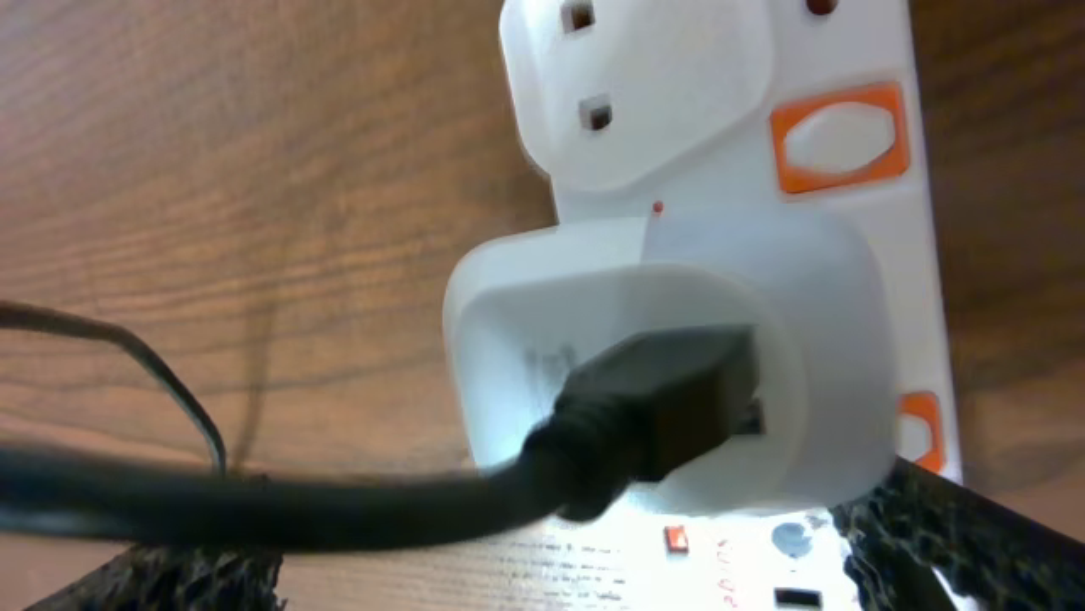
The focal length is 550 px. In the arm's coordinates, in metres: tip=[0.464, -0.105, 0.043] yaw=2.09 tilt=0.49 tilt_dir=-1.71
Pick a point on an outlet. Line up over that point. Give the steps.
Outlet: pixel (641, 73)
Where the gripper would land: (620, 409)
Offset right in the picture ≈ 0.011 m
Offset up in the picture ≈ 0.076 m
Picture right, in the arm's axes = (cos(yaw), sin(yaw)) = (cos(2.09), sin(2.09)) = (-0.496, 0.868)
Picture up, in the arm's axes = (-sin(yaw), cos(yaw)) = (-0.868, -0.496)
Move = offset right × picture right + offset up × picture up = 0.011 × (-0.496, 0.868) + 0.076 × (-0.868, -0.496) = (-0.071, -0.028) m
Target = tip + move = (0.464, -0.105) + (-0.071, -0.028) = (0.393, -0.133) m
Distance to move = √((-0.071)² + (-0.028)²) = 0.076 m
Lined up before moving (within 0.02 m)? 0.076 ≥ 0.02, so no
